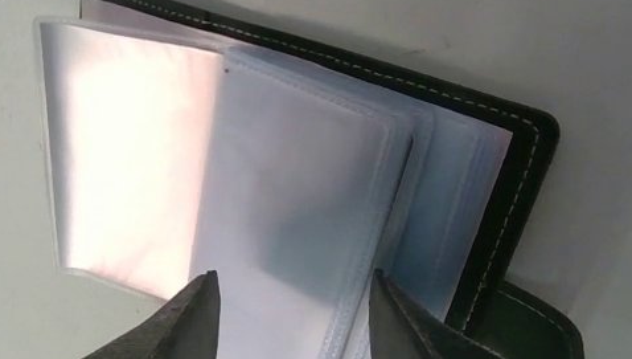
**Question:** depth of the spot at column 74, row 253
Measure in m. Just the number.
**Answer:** 0.211

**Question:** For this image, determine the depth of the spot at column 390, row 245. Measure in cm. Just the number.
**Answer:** 14.9

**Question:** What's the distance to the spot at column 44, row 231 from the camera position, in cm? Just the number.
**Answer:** 24.9

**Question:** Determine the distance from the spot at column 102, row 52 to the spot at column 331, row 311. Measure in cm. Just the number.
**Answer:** 10.7

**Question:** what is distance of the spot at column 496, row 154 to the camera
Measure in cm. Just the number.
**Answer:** 13.1

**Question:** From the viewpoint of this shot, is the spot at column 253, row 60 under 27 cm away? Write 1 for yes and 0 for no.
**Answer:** 1

